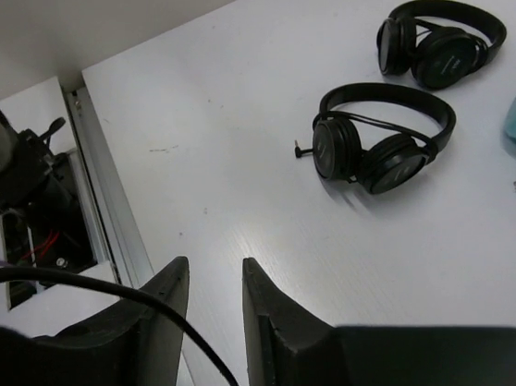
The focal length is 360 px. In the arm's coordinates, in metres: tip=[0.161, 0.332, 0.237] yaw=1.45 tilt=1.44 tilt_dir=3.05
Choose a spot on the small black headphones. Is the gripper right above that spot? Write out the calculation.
Small black headphones: pixel (451, 53)
Where the gripper would land: (271, 367)
Error right in the image ≈ 0.235 m
Error up in the image ≈ 0.327 m
Image right, in the arm's axes = (cos(yaw), sin(yaw)) = (cos(1.45), sin(1.45)) = (0.121, 0.993)
Image up, in the arm's axes = (-sin(yaw), cos(yaw)) = (-0.993, 0.121)
Move = error right × image right + error up × image up = 0.235 × (0.121, 0.993) + 0.327 × (-0.993, 0.121) = (-0.296, 0.273) m
New position = tip + move = (0.161, 0.332) + (-0.296, 0.273) = (-0.135, 0.605) m
Distance to move = √((-0.296)² + 0.273²) = 0.403 m
Lined up (within 0.02 m)? 0.403 ≥ 0.02, so no
